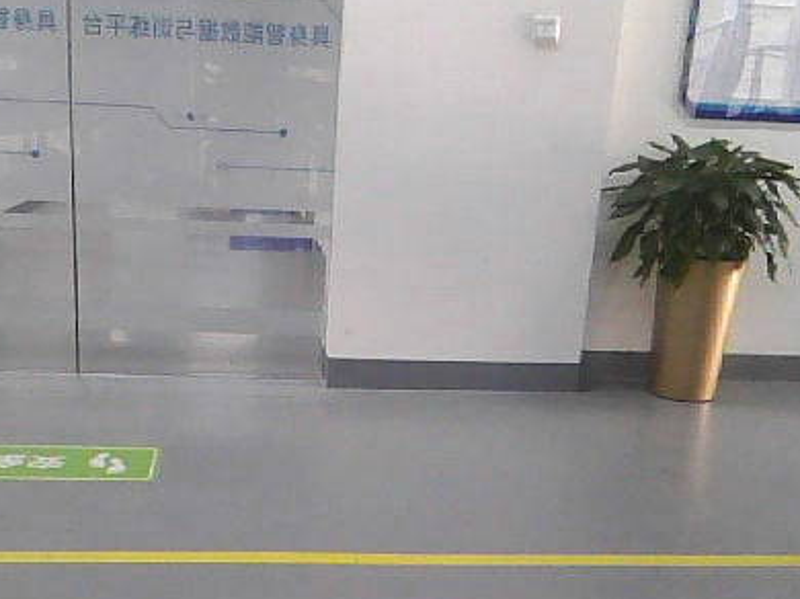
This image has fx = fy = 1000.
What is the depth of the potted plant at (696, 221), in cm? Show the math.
True size ≈ 75.9 cm
Edges: (652, 349), (724, 141)
Apparent size = √((724 - 652)² + (349 - 141)²) = 220 px
Distance from the camera = focal length × true size / apparent size = 1000 × 75.9 / 220 = 345.0 cm
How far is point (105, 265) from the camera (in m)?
3.494
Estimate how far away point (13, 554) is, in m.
2.205
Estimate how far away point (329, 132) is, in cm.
340.0
